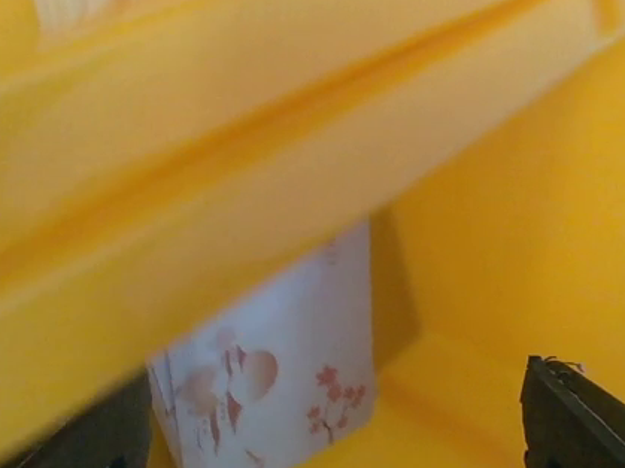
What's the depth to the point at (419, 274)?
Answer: about 165 millimetres
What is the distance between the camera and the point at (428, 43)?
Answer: about 53 millimetres
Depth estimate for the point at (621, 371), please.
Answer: about 124 millimetres
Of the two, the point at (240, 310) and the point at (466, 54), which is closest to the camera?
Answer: the point at (466, 54)
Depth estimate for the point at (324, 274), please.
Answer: about 136 millimetres
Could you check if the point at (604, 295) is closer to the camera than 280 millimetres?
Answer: yep
